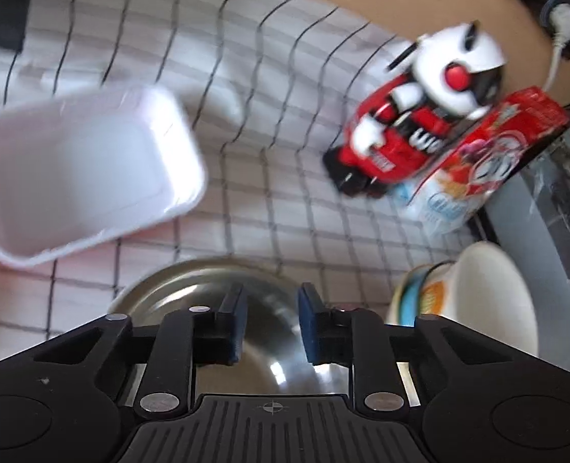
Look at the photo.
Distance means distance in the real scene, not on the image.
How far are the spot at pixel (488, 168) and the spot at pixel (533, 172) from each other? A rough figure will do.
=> 8 inches
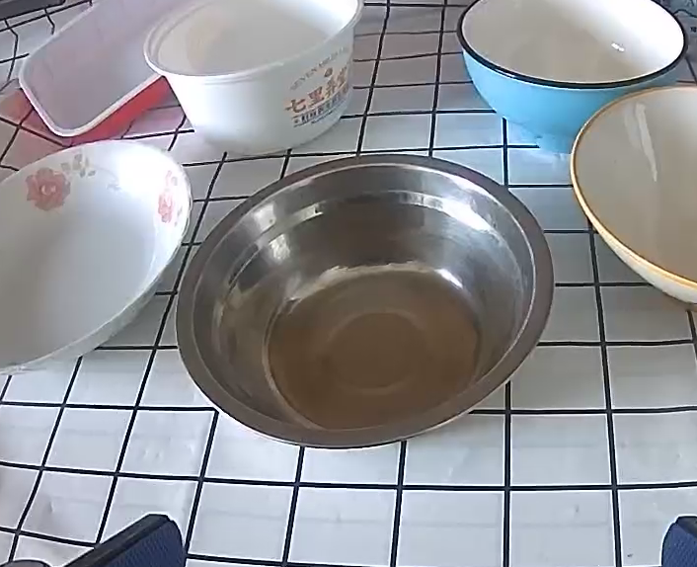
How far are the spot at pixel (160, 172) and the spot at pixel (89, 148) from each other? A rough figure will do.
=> 3 inches
